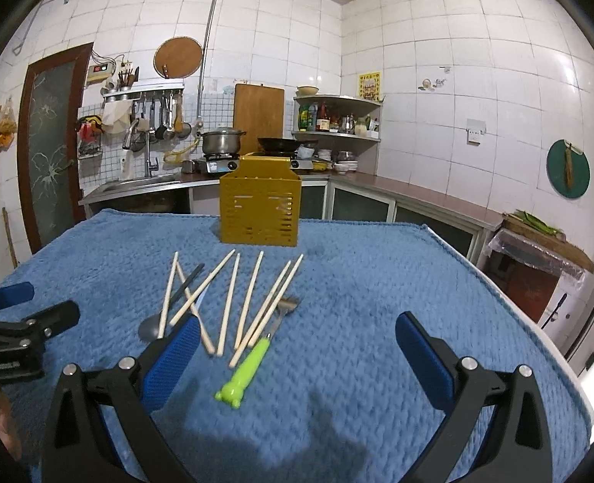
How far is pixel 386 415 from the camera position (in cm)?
15.2

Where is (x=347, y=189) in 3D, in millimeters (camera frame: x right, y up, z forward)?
(317, 325, 1437)

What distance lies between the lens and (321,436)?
0.137 metres

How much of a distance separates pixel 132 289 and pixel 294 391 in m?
0.268

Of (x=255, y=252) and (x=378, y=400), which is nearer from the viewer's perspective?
(x=378, y=400)

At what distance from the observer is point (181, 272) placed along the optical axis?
332mm

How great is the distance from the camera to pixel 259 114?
1.668 metres

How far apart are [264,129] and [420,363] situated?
6.361ft

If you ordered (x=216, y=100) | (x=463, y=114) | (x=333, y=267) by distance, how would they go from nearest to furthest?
(x=333, y=267) → (x=463, y=114) → (x=216, y=100)

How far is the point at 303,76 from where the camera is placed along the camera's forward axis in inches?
68.68

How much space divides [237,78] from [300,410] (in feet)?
6.470

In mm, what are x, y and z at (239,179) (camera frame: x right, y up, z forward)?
(-104, 112, 408)

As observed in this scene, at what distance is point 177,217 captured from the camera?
1.887 ft

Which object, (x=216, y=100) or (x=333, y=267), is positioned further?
(x=216, y=100)

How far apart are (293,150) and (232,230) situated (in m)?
1.264

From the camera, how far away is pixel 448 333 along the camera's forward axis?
0.244 meters

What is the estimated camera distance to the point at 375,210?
1.299m

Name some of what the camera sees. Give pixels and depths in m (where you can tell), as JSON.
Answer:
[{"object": "sink", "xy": [142, 184]}, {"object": "covered stool", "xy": [526, 268]}, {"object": "chopsticks", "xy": [248, 299], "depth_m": 0.292}, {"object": "blue fuzzy mat", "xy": [372, 299], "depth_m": 0.316}, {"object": "stove", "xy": [227, 161], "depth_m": 1.230}]
